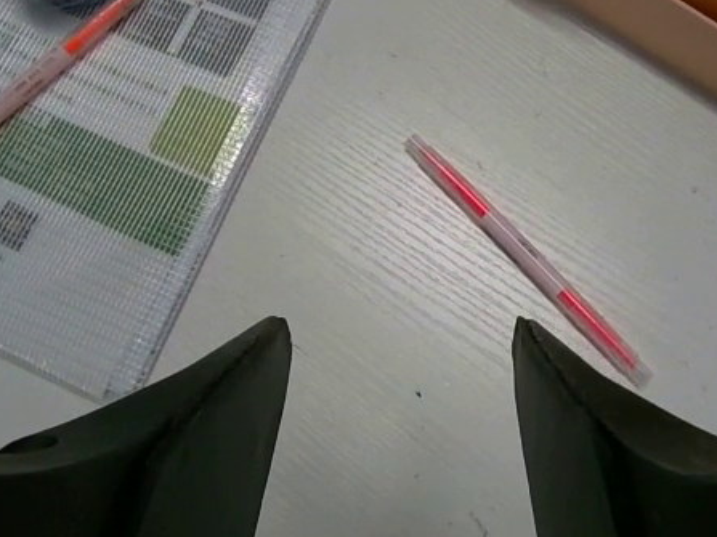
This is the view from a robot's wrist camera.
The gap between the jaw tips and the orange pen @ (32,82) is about 10.4 inches.
